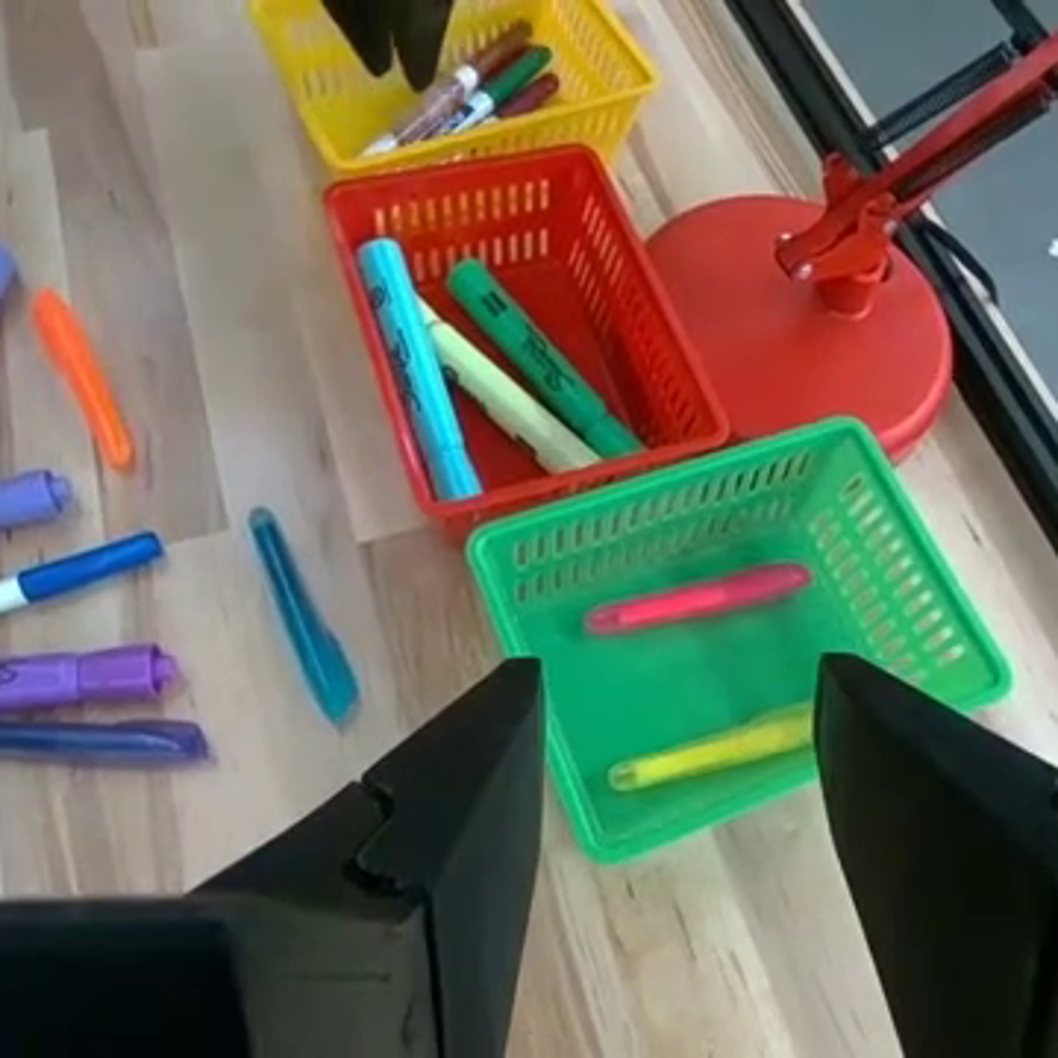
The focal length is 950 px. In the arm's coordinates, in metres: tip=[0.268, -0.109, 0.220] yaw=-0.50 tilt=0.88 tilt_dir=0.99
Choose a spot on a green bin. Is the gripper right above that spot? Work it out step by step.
Green bin: pixel (730, 636)
Spot straight below the gripper: (568, 932)
Offset right in the picture: about 0.060 m
Offset up in the picture: about 0.106 m
Picture right, in the arm's axes = (cos(yaw), sin(yaw)) = (cos(-0.50), sin(-0.50)) = (0.878, -0.479)
Picture up, in the arm's axes = (-sin(yaw), cos(yaw)) = (0.479, 0.878)
Move = offset right * picture right + offset up * picture up = 0.060 * (0.878, -0.479) + 0.106 * (0.479, 0.878) = (0.103, 0.064) m
Goal = tip + move = (0.268, -0.109) + (0.103, 0.064) = (0.371, -0.045) m
Length of the move = sqrt(0.103^2 + 0.064^2) = 0.121 m
Lined up (within 0.02 m)? 0.121 >= 0.02, so no
